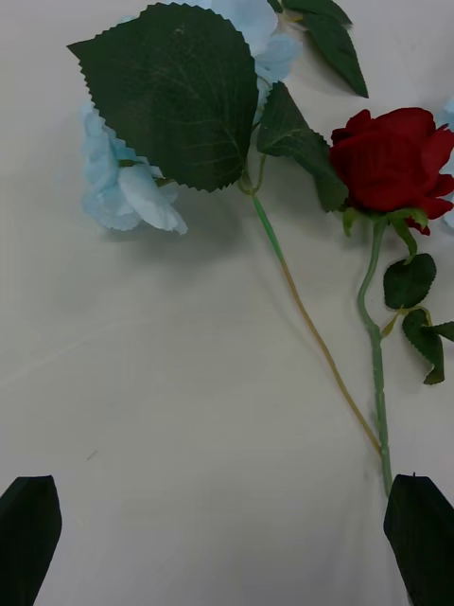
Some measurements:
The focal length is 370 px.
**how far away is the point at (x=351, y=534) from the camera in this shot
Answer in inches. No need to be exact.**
Approximately 9 inches

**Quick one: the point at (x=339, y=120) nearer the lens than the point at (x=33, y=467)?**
No

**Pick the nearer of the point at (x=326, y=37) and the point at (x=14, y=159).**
The point at (x=14, y=159)

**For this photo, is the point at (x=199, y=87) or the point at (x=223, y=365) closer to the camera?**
The point at (x=199, y=87)

